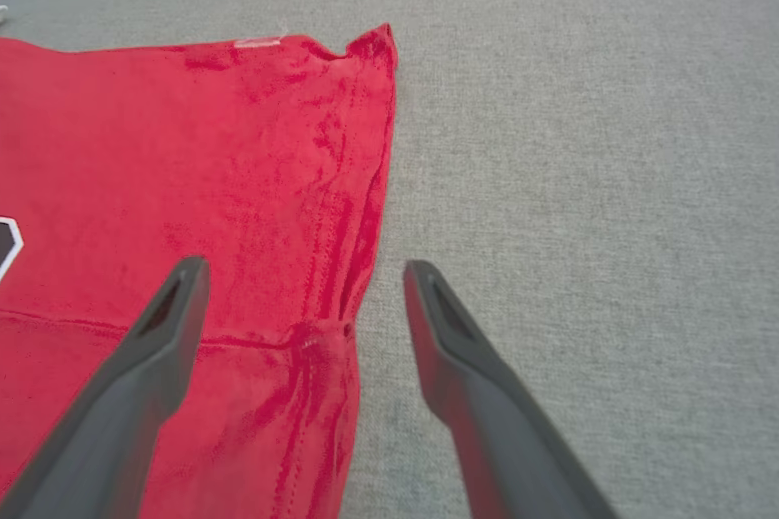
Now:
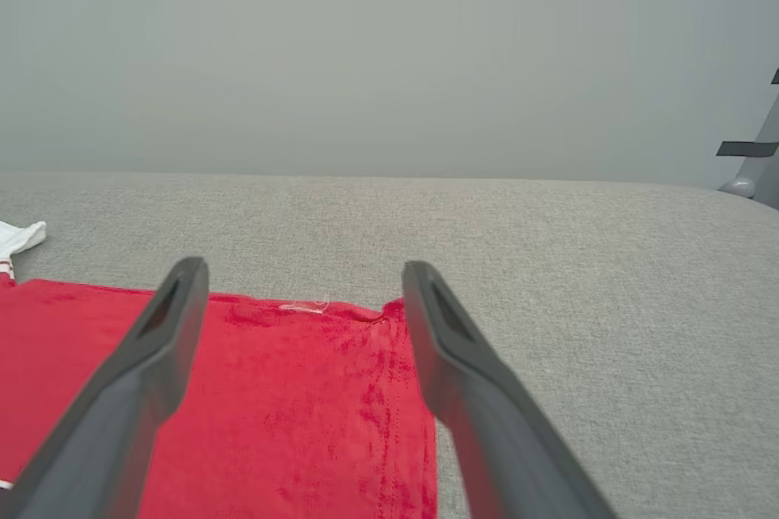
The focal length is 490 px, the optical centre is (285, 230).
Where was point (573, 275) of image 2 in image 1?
[617, 96]
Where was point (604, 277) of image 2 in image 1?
[663, 97]
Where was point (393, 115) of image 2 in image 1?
out of view
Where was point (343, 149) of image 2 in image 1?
out of view
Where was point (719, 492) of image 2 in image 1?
out of view
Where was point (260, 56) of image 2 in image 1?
out of view
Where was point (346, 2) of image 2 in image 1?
out of view
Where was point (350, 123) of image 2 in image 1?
out of view
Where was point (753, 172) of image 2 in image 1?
out of view
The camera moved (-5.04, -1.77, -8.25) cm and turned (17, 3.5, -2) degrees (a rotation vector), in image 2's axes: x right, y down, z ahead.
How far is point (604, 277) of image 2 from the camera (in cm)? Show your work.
Same point in image 1: (663, 97)
Lens distortion: too large to triangulate
Depth ≈ 31.3 cm
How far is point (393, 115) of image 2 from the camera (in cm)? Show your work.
Same point in image 1: out of view, so can't triangulate
Depth ≈ 62.8 cm
